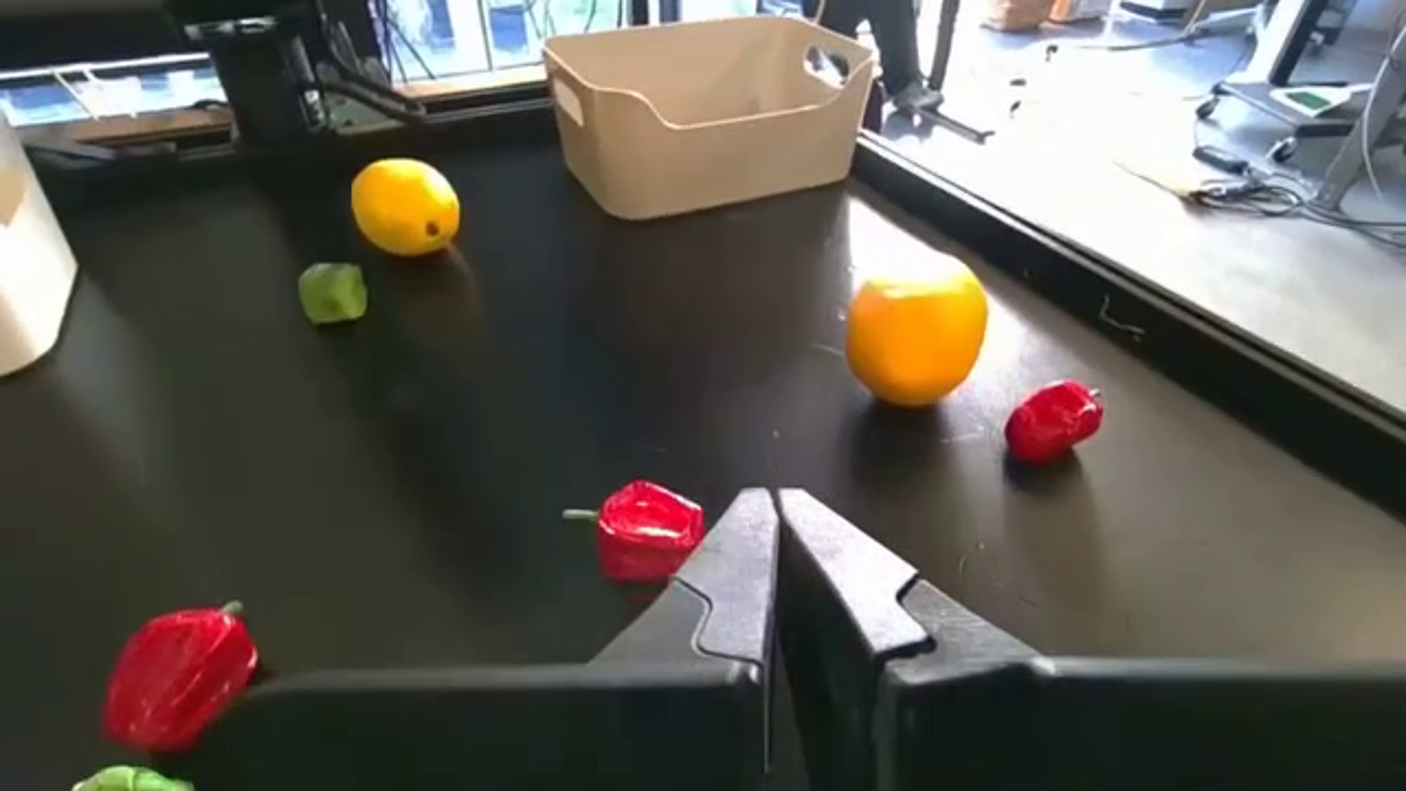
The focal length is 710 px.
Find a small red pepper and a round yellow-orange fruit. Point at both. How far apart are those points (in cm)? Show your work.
Small red pepper: at (646, 519), depth ≈ 23.1 cm
Round yellow-orange fruit: at (403, 190), depth ≈ 37.8 cm
Difference across the image ≈ 20.8 cm
Depth difference = 37.8 - 23.1 = 14.7 cm
Distance = √(difference across the image² + depth difference²) = √(20.8² + 14.7²) = 25.5 cm
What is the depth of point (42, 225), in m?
0.349
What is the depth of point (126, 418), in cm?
29.5
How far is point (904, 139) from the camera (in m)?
2.818
